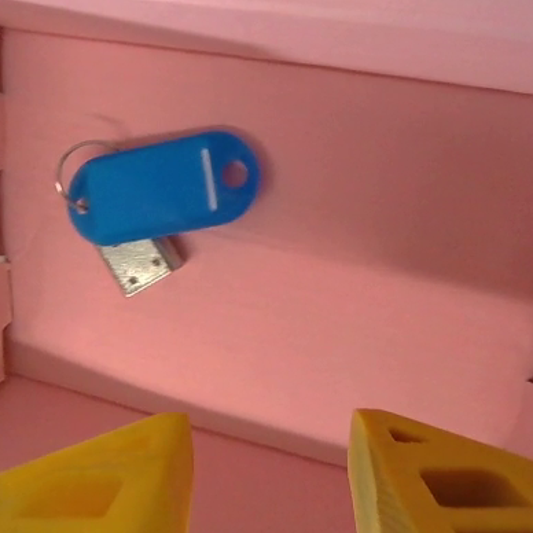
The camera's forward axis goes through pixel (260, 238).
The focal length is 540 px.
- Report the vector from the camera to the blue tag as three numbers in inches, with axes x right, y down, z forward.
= (-0.6, -0.5, 4.9)
